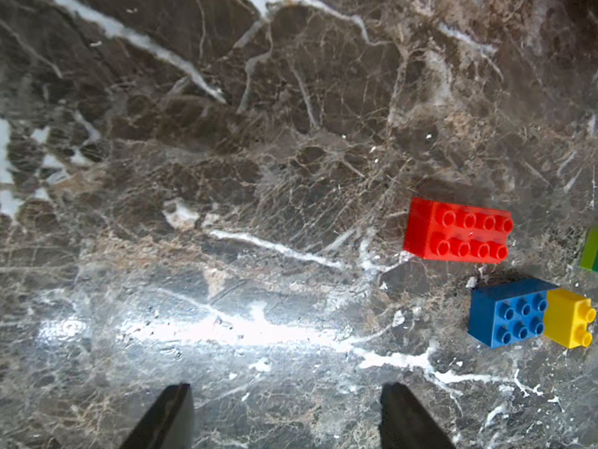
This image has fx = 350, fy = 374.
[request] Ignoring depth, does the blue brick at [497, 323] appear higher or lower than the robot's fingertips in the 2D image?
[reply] In the 2D image, the blue brick at [497, 323] appears higher than the robot's fingertips.
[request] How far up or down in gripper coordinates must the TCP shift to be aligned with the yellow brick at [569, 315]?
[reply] Move the gripper 76 mm down.
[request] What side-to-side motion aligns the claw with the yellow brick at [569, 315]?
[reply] That's 188 mm right.
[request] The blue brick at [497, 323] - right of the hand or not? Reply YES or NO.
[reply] YES
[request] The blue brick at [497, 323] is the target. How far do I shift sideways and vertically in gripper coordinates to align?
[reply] It's 141 mm right and 82 mm down.
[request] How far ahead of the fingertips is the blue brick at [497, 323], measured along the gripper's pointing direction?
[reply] I'd say 110 mm.
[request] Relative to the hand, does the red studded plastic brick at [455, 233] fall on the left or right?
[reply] Right, judging by the image.
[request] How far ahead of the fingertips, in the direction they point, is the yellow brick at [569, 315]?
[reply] 111 mm ahead.
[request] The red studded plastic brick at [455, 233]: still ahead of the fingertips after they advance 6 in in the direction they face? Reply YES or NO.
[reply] NO
